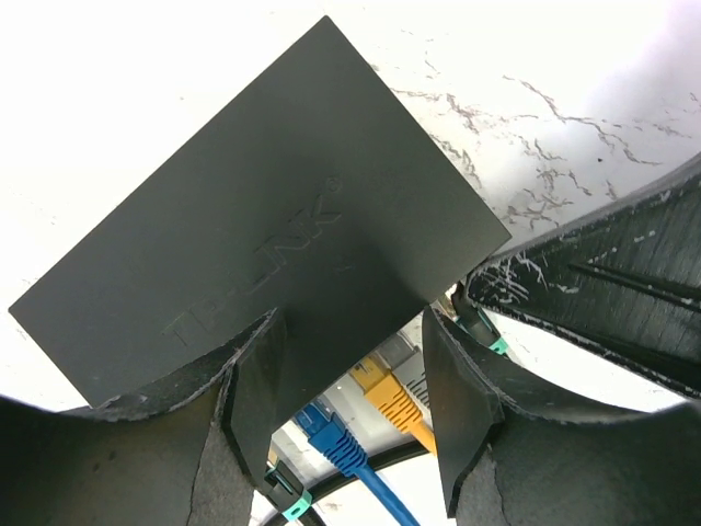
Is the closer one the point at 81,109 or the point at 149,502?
the point at 149,502

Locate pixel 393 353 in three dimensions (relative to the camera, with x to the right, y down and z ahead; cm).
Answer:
(1.4, 3.5, 16.7)

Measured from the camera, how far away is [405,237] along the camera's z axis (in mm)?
148

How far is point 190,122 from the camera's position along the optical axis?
0.574ft

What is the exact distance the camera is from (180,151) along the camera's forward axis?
152 mm

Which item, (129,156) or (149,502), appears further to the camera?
(129,156)

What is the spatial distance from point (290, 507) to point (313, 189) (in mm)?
129

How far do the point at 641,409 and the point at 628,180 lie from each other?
0.093m

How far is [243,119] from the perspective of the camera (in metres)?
0.149

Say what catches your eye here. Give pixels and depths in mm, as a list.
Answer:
- switch (274, 230): 150 mm
- blue plug (329, 433): 168 mm

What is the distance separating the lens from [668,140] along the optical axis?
0.545 feet

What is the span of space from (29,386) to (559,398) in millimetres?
215

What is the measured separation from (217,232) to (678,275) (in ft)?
0.463

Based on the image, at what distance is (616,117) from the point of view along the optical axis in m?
0.167

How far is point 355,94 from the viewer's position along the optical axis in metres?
0.146

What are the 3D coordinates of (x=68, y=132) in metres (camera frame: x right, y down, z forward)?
(-0.121, -0.056, 0.178)

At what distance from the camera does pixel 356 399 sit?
18.0 centimetres

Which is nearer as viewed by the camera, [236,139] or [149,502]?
[149,502]
